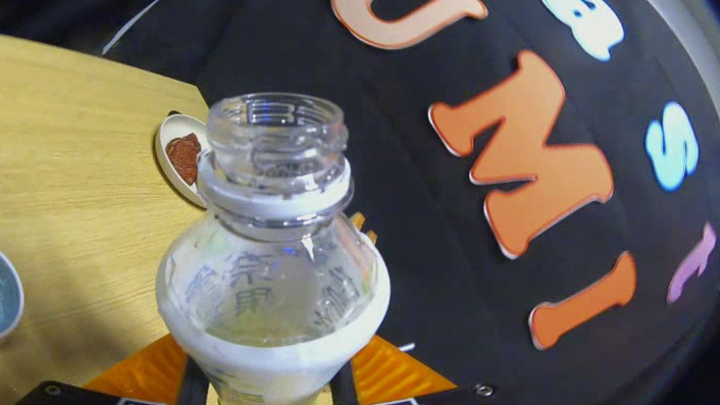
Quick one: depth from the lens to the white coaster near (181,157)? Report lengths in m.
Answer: 0.463
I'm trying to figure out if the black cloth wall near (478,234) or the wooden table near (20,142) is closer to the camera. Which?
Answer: wooden table
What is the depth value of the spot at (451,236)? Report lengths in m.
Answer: 0.600
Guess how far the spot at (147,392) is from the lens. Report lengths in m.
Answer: 0.070
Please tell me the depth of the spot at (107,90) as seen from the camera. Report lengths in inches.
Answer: 15.6
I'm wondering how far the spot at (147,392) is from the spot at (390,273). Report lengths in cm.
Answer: 57.5
